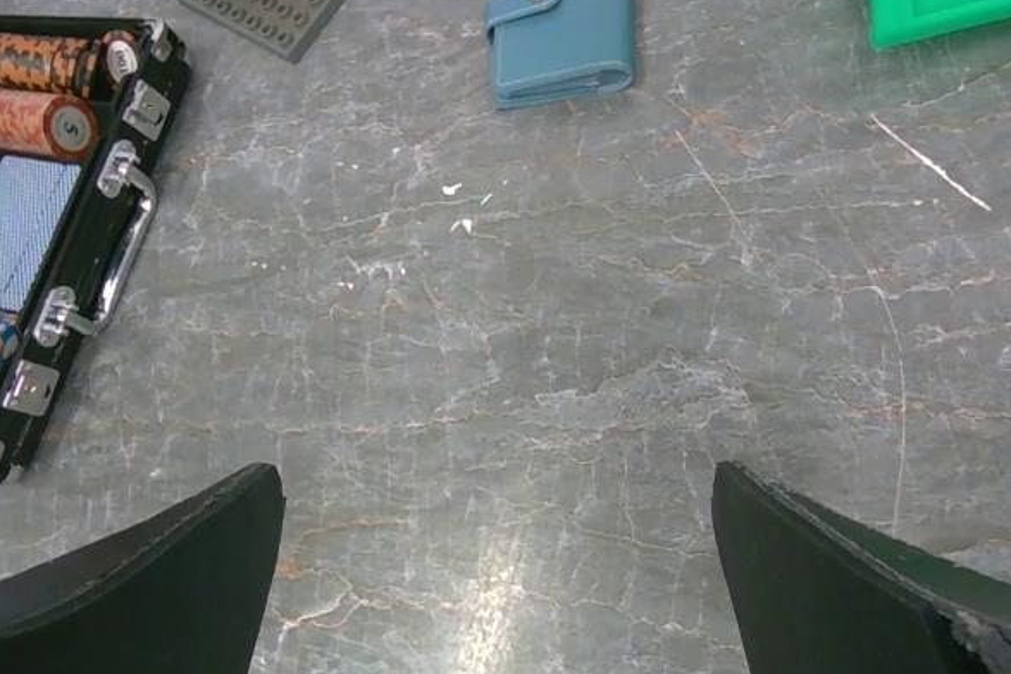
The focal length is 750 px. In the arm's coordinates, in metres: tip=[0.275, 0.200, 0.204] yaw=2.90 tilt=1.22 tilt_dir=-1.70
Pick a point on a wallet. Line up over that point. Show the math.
Wallet: at (558, 18)
Where the gripper would land: (635, 563)
Offset right in the image ≈ -0.020 m
Offset up in the image ≈ 0.277 m
Image right, in the arm's axes = (cos(yaw), sin(yaw)) = (cos(2.90), sin(2.90)) = (-0.971, 0.239)
Image up, in the arm's axes = (-sin(yaw), cos(yaw)) = (-0.239, -0.971)
Move = offset right × image right + offset up × image up = -0.020 × (-0.971, 0.239) + 0.277 × (-0.239, -0.971) = (-0.047, -0.274) m
Goal = tip + move = (0.275, 0.200) + (-0.047, -0.274) = (0.228, -0.074) m
Distance to move = √((-0.047)² + (-0.274)²) = 0.278 m
Lined up to begin with (within 0.02 m)? 0.278 ≥ 0.02, so no
